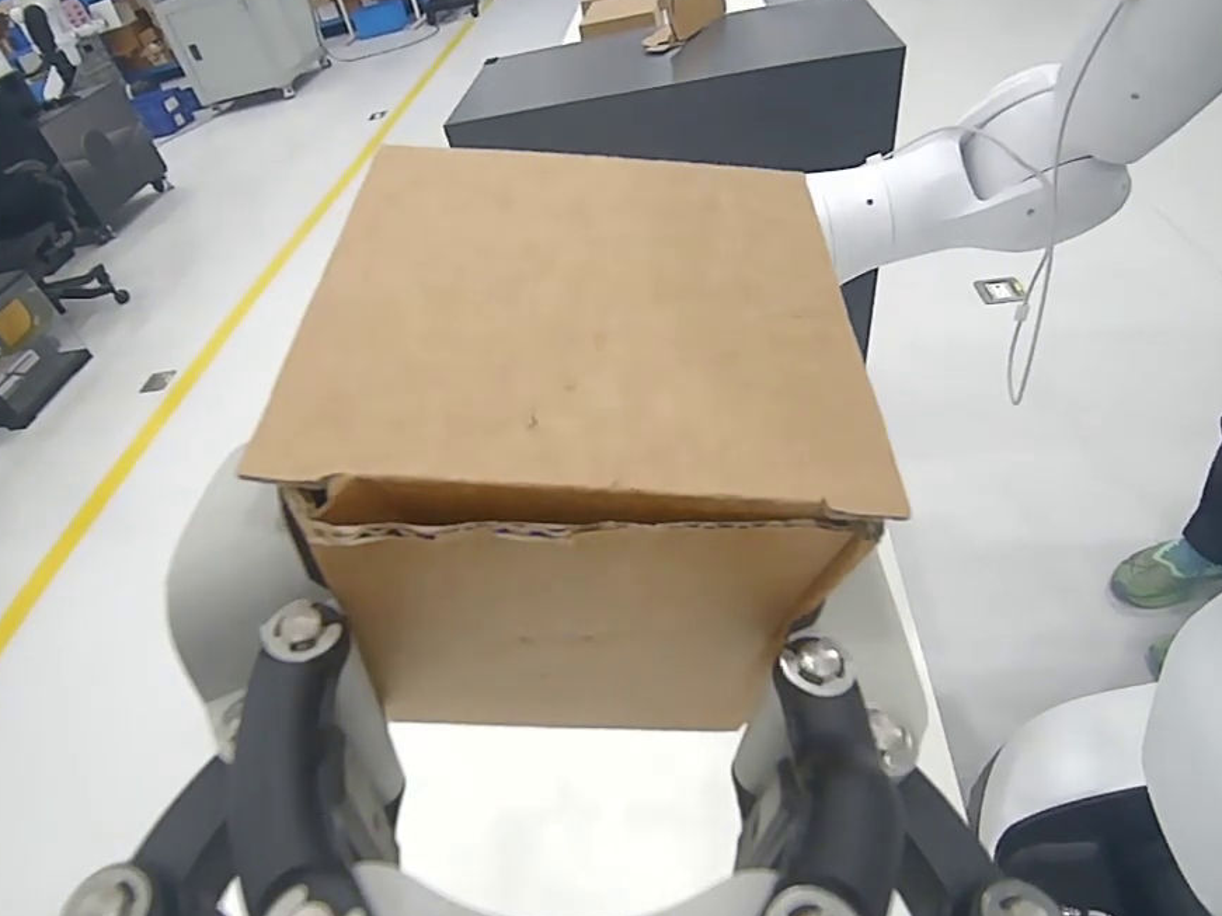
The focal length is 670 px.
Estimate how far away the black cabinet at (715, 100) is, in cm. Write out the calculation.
Actual size ≈ 72.6 cm
Edge pixels: (449, 141), (901, 72)
Size in pixels = √((901 - 449)² + (141 - 72)²) = 457 px
Distance = focal length · actual size / size in pixels = 670 · 72.6 / 457 = 106.4 cm
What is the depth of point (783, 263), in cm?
10.8
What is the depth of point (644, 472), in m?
0.083
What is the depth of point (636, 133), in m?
1.096
